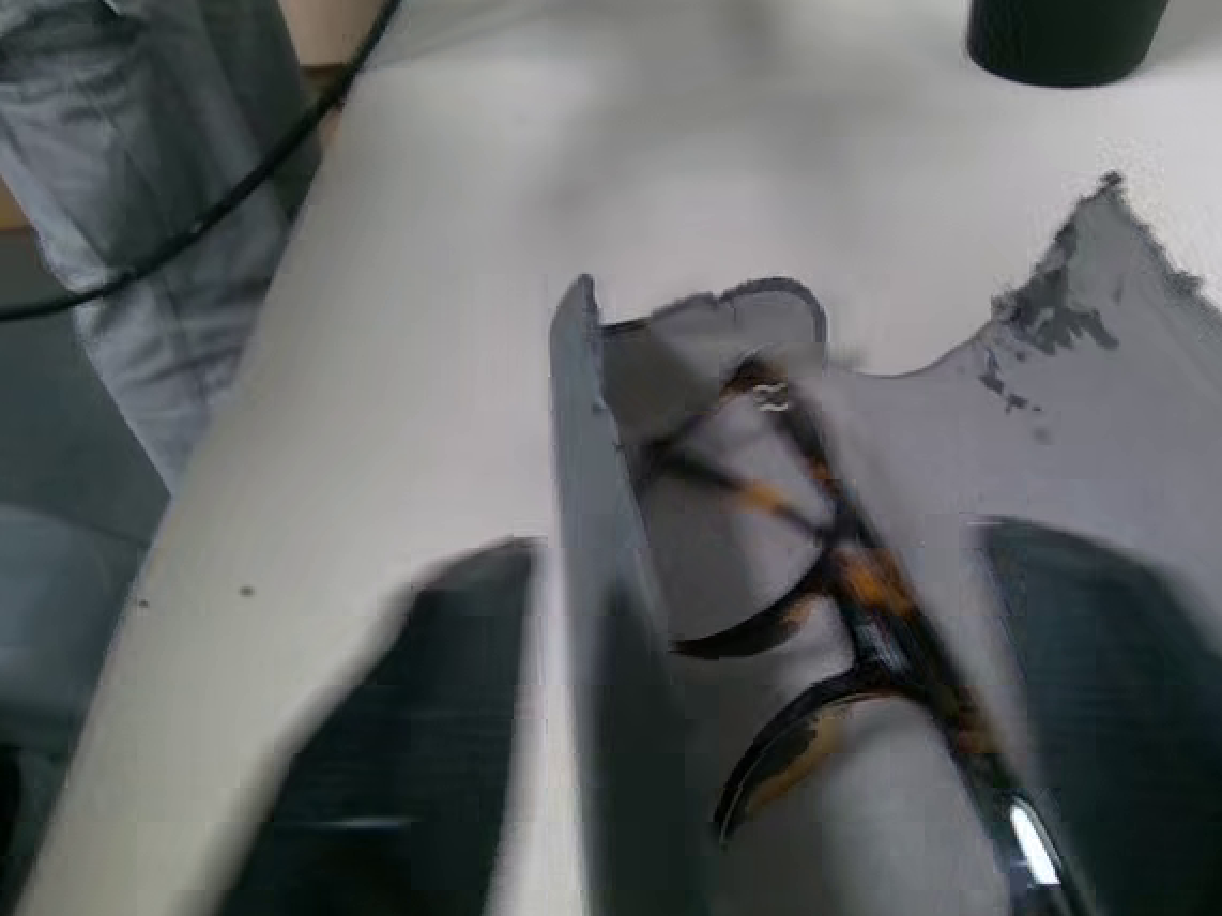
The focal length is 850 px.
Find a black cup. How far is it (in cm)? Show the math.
Location: (1024, 41)
Endpoints: (968, 43), (1150, 43)
Size in pixels = 1150 - 968 = 182 px
Real size: about 5.7 cm
Depth = focal length * real size / size in pixels = 850 * 5.7 / 182 = 26.6 cm
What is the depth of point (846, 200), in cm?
23.7
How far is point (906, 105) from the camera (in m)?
0.272
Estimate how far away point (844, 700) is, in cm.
14.2
